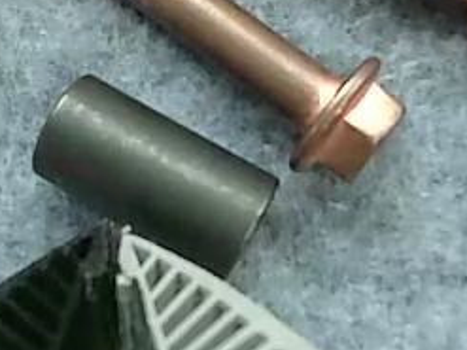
**Question:** Along whichever side is longest, how long is the black sleeve at (154, 178)?
**Answer:** Around 3.4 centimetres

**Question:** What's the range from the camera to the black sleeve at (154, 178)?
**Answer:** Around 12.3 centimetres

**Question:** To pick up the black sleeve at (154, 178), how wide is it across?
**Answer:** Around 1.7 centimetres

**Question:** Depth of the bolt at (191, 19) from the viewer?
**Answer:** Around 13.2 centimetres

